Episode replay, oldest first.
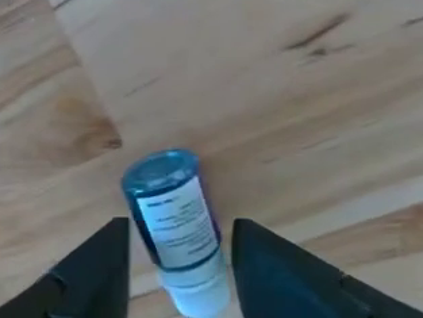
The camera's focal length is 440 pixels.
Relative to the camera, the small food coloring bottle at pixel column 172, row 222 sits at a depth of 103 millimetres.
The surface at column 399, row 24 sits 108 millimetres from the camera.
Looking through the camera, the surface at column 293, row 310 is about 75 millimetres away.
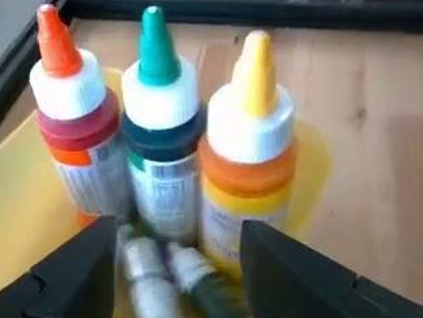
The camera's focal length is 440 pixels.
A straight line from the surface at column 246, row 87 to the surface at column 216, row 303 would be 92 millimetres long.
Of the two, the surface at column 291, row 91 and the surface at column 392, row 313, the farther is the surface at column 291, row 91.
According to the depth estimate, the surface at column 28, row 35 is 328 millimetres from the camera.
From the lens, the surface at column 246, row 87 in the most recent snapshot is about 136 millimetres away.
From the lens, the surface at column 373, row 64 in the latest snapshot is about 310 millimetres away.
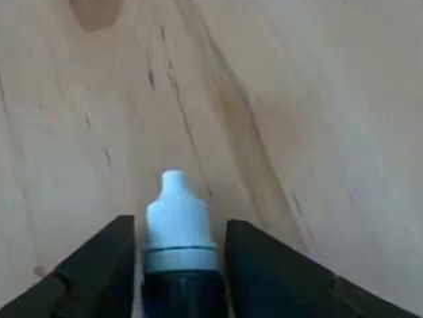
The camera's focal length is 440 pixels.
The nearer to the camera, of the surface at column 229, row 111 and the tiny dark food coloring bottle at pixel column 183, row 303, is the tiny dark food coloring bottle at pixel column 183, row 303.
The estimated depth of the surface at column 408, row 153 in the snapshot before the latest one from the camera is 257 millimetres.
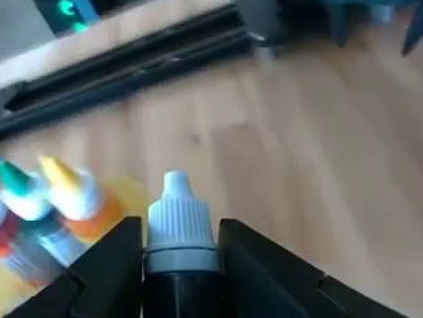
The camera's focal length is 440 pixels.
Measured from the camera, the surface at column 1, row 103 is 478 millimetres away.
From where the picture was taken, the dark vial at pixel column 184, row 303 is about 88 millimetres away.
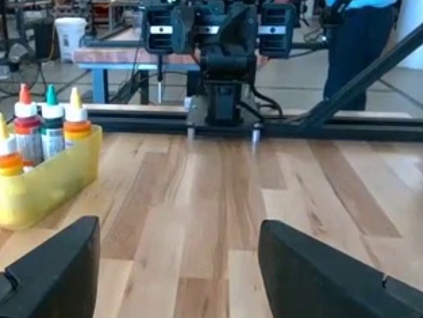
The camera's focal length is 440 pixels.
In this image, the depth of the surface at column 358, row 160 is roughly 687 millimetres.
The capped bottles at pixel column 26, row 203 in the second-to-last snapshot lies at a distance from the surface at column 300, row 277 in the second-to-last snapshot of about 209 millimetres.
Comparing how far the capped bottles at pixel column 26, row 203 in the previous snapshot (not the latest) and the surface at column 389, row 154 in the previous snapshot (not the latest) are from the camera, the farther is the surface at column 389, row 154 in the previous snapshot (not the latest).
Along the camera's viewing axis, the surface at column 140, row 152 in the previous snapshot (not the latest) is 392 millimetres out.
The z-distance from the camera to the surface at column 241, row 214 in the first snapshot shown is 126 millimetres.
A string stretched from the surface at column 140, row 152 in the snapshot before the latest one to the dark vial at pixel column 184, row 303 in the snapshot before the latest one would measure 312 millimetres.
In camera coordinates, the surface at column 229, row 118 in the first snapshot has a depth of 113 millimetres.
